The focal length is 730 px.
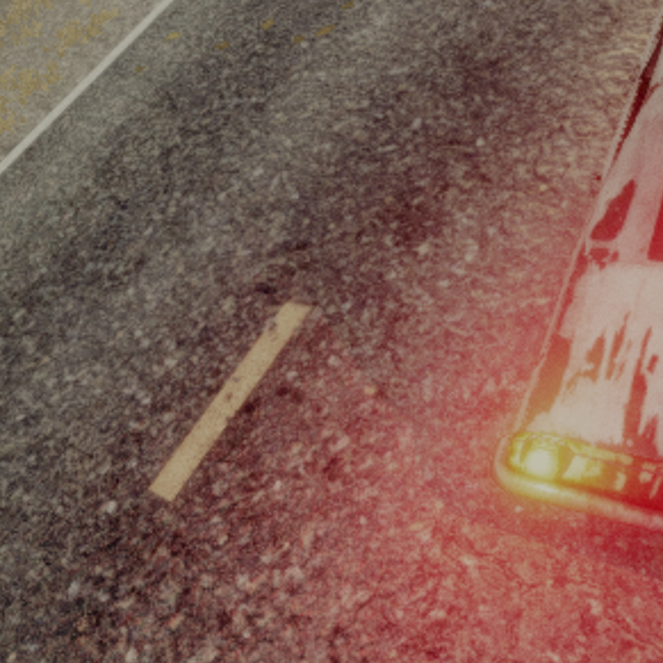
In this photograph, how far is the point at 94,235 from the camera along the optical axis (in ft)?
18.1

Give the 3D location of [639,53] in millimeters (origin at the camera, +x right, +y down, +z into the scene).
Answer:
(1985, -1825, 5723)

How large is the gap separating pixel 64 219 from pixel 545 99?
11.8 feet

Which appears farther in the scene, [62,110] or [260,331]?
[62,110]

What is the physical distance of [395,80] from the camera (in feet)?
19.8

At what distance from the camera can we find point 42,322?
4.97 metres

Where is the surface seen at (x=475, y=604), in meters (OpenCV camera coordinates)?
(0.62, 1.24, 3.35)

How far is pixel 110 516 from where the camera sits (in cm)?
383

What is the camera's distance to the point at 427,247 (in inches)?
190

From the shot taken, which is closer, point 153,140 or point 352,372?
point 352,372

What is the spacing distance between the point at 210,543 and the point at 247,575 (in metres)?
0.27

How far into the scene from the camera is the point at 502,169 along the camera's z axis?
5179 millimetres

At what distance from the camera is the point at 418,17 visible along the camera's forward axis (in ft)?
21.5

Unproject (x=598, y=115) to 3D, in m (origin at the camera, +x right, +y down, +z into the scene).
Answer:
(1.65, -1.36, 5.38)

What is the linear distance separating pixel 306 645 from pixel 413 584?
576 millimetres

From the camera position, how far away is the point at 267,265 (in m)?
4.94

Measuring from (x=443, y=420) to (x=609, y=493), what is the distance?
42.1 inches

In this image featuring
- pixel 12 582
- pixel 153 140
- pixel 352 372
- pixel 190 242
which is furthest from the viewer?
pixel 153 140

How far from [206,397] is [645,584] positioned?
2383 millimetres

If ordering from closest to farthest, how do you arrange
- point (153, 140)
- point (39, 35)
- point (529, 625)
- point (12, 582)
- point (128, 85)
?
point (529, 625)
point (12, 582)
point (153, 140)
point (128, 85)
point (39, 35)

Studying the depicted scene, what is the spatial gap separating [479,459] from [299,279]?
168 centimetres

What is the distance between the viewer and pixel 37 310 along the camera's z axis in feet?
16.6

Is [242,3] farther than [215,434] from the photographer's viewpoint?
Yes
